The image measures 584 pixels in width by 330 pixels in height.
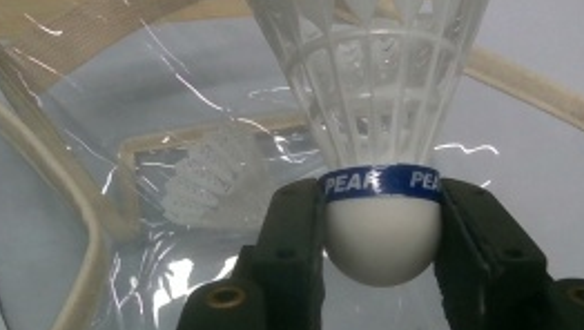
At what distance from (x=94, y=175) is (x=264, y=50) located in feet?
0.460

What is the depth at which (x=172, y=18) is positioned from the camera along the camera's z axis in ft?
1.153

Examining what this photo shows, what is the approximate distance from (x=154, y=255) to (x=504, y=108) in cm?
26.7

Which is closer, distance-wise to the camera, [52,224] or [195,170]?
[195,170]

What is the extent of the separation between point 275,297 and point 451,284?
0.036m

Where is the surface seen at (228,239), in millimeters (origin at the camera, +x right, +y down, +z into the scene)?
(-39, 47, 304)

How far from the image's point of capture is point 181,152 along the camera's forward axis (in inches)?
12.48

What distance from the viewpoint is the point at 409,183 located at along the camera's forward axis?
0.310 ft

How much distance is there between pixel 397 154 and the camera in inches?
3.84

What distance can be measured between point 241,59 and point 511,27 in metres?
0.215

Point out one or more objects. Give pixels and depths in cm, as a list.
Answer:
- white shuttlecock [375,68]: 9.5 cm

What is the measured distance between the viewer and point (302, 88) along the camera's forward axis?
0.340ft

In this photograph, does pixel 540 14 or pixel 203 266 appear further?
pixel 540 14

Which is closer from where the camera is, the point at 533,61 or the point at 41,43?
the point at 41,43

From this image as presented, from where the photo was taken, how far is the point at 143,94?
1.083ft

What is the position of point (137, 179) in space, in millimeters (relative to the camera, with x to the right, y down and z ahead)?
(-95, 9, 306)

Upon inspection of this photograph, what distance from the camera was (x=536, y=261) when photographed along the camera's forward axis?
0.233ft

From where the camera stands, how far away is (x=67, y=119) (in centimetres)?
32.0
